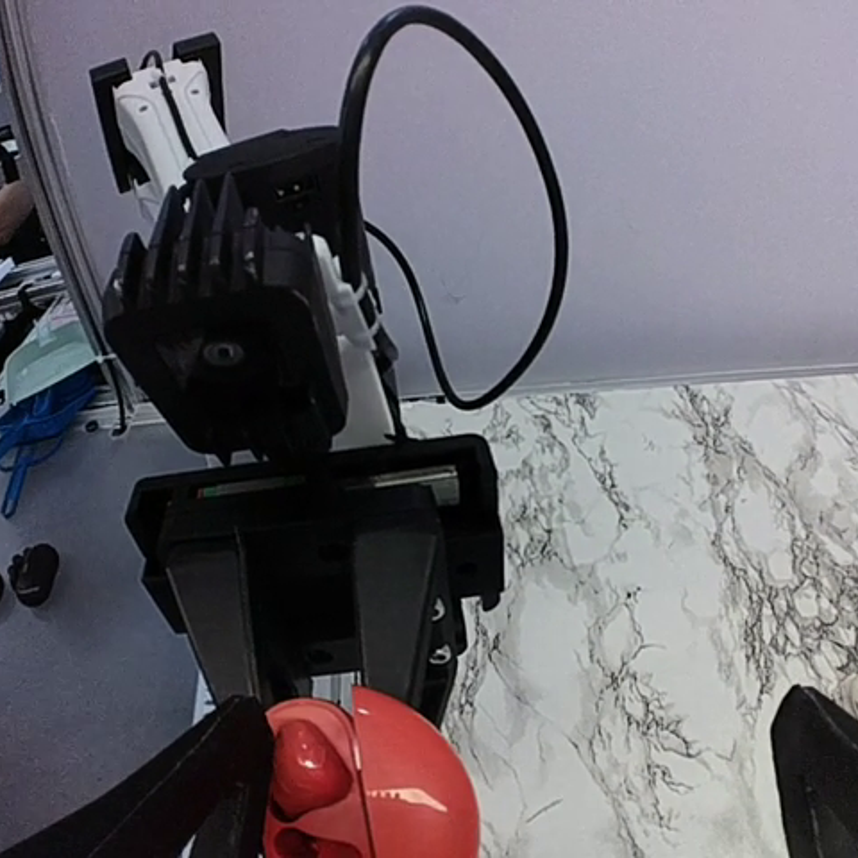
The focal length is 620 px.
From the tips of the fingers, how far is it to the small red plastic charging case at (369,785)? Report lengths in m. 0.027
